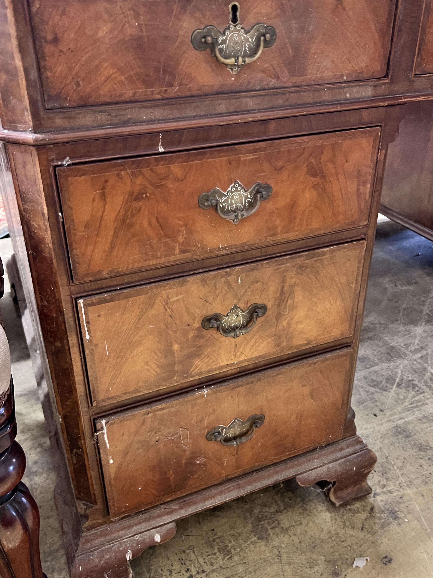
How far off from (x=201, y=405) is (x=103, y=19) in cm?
59

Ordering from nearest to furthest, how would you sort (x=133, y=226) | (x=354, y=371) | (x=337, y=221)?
(x=133, y=226) < (x=337, y=221) < (x=354, y=371)

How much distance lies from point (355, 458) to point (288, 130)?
0.69 meters

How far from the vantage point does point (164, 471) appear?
921 mm

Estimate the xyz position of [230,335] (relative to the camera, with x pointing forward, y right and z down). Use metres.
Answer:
(0.85, 0.02, 0.07)

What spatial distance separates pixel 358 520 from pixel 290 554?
6.5 inches

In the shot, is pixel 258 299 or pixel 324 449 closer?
pixel 258 299

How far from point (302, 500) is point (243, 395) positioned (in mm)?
365

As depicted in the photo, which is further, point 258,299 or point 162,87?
point 258,299

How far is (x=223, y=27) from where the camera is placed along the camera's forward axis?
624mm

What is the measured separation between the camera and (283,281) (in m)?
0.85

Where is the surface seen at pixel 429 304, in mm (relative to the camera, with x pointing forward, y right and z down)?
(1798, 708, 51)

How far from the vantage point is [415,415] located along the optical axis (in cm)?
135

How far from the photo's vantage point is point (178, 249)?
741 mm

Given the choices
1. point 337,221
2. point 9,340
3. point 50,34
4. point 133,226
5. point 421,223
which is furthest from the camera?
point 421,223

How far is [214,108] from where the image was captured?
2.18 ft

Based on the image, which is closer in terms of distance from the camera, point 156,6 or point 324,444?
point 156,6

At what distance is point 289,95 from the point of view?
0.70m

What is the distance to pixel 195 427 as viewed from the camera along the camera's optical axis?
91 centimetres

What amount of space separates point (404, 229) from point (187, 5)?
192cm

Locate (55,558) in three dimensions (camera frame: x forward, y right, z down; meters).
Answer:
(1.03, -0.31, 0.52)

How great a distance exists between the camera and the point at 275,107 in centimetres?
70

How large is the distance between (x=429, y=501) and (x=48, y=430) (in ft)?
2.81
